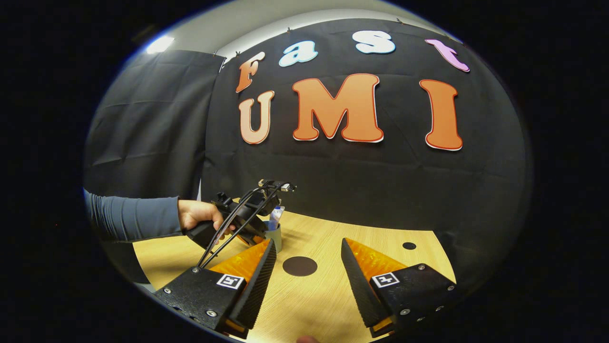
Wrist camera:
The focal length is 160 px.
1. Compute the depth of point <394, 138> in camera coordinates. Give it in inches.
16.6 inches.
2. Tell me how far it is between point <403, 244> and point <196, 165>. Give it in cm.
125.3 centimetres.
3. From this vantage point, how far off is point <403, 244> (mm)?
381 millimetres.
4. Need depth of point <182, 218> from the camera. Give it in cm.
22.4 centimetres.
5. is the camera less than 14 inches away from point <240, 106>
Nope.
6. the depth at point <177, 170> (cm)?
74.6 centimetres.
